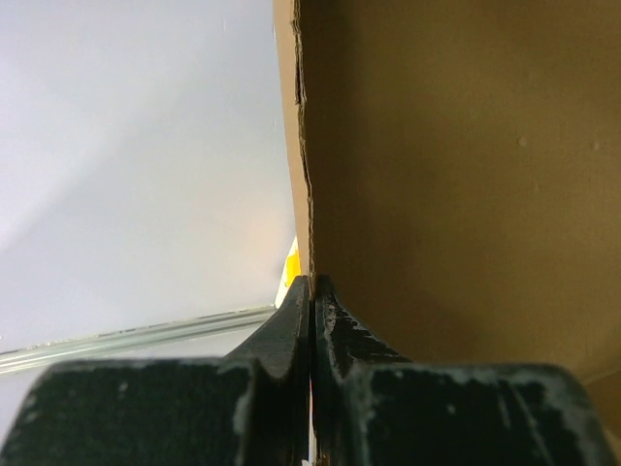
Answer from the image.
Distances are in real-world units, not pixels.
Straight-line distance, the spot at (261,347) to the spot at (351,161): 4.6 inches.
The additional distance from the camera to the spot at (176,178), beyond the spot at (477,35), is 17.6 inches.
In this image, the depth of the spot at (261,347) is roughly 3.2 inches.
